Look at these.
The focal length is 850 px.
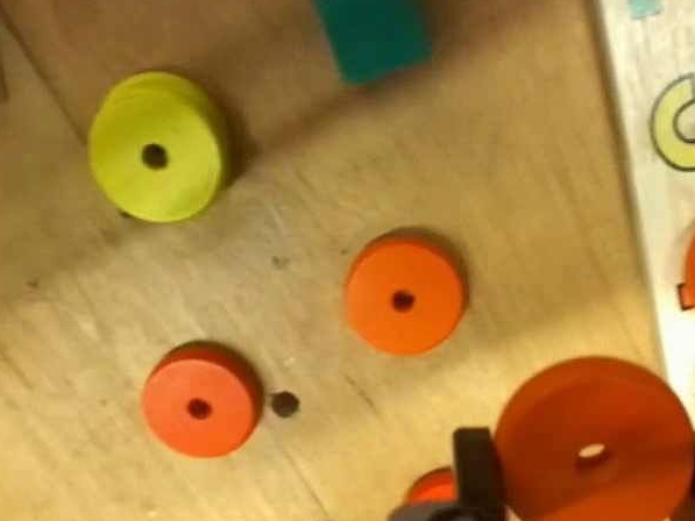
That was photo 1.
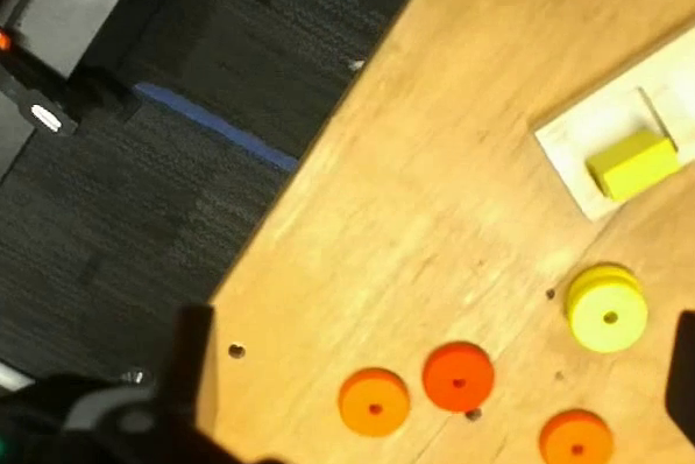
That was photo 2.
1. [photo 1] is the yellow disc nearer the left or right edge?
left
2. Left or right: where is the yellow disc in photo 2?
right
